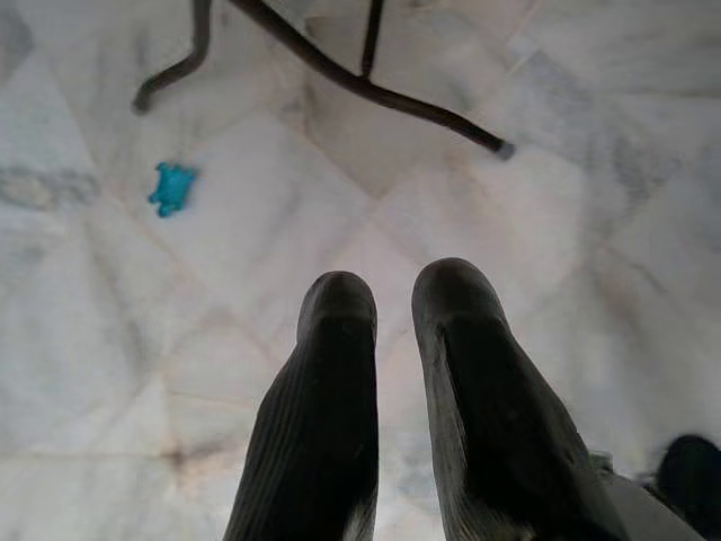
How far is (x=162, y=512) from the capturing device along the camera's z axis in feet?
2.483

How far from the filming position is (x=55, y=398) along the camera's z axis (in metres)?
0.832

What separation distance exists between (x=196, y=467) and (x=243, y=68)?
66.9 centimetres

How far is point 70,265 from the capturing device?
2.776ft

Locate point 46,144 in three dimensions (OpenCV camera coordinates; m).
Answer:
(-0.583, -0.231, 0.876)

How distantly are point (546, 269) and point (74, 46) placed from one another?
93.2 cm

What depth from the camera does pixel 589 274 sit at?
648 mm

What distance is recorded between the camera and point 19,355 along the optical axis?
2.810ft

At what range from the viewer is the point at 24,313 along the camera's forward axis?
2.826ft

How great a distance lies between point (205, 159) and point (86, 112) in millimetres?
267

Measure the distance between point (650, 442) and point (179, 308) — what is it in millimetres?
723

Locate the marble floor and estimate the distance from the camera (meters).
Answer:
(542, 102), 0.701 meters

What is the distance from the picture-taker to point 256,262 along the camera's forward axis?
755mm

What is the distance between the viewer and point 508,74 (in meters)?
0.715

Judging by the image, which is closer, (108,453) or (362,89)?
(362,89)

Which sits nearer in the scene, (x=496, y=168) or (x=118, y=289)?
(x=496, y=168)

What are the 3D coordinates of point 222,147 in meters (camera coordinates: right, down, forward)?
(-0.236, -0.209, 0.803)
